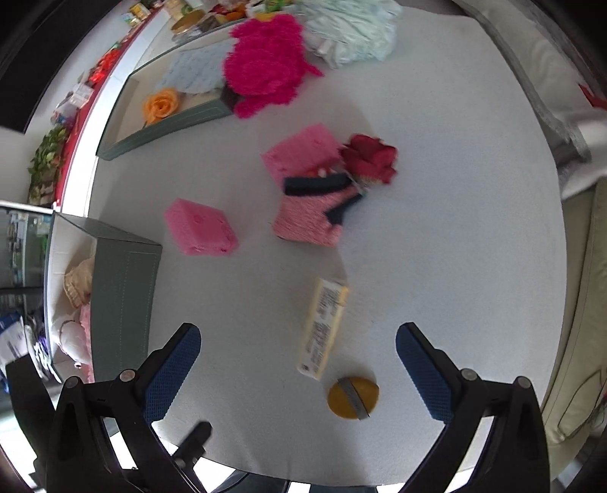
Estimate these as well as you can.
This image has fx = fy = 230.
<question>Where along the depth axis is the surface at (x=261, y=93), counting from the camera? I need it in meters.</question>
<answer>0.190 meters</answer>
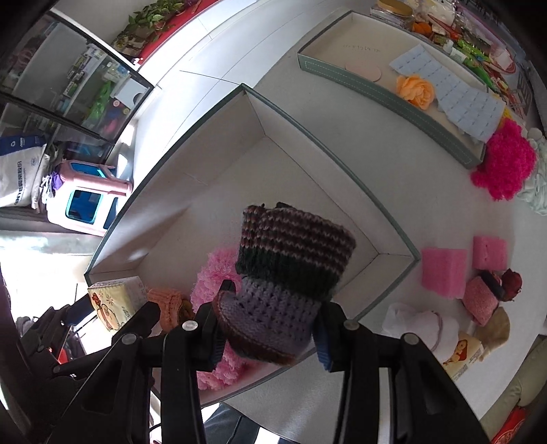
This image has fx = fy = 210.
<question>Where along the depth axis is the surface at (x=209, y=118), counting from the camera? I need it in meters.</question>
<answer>0.161 meters</answer>
